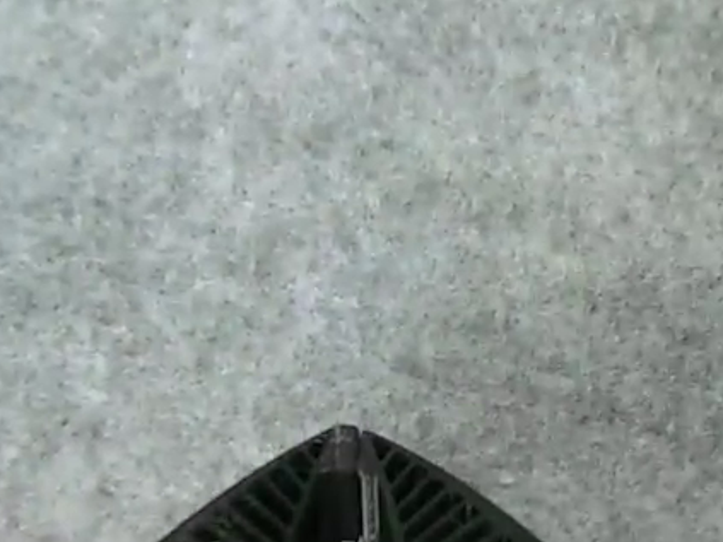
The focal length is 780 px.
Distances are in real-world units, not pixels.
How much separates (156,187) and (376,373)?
2.03 inches

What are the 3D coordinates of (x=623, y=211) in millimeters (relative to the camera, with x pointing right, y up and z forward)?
(48, 11, 141)

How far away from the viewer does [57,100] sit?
5.56 inches

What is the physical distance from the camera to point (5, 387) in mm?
141

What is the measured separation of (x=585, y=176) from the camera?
0.141m

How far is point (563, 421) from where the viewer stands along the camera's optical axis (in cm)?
14.1

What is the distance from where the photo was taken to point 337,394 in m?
0.141

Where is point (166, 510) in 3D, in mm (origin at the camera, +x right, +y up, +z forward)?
(-35, -43, 140)

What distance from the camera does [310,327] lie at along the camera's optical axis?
14.1 cm

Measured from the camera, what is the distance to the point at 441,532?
10.1cm

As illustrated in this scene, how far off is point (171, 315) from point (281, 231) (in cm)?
2.5

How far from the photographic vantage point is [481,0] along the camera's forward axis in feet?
0.463

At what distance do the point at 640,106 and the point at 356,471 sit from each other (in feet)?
0.271

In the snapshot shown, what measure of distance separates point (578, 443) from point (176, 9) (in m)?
0.106

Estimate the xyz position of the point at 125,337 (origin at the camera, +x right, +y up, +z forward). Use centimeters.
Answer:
(-4.2, -1.2, 14.1)

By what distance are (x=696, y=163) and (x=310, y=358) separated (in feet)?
0.258

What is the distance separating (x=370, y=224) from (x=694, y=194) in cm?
5.9

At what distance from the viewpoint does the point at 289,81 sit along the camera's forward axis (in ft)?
0.463
